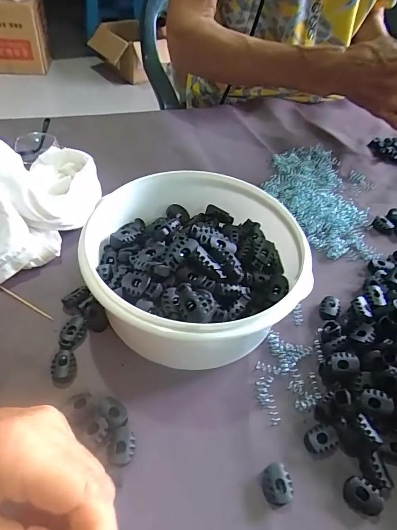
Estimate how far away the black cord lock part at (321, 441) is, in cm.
24.3
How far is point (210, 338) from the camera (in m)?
0.249
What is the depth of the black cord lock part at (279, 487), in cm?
22.2
